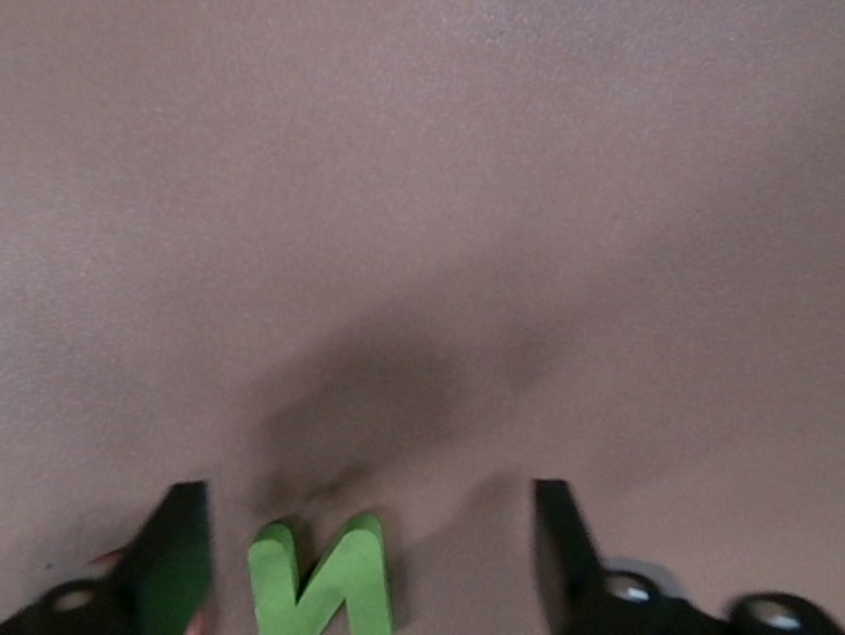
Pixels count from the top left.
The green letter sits 6.7in from the camera.
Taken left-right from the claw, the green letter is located 0.7in left.
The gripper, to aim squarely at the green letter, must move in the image down.
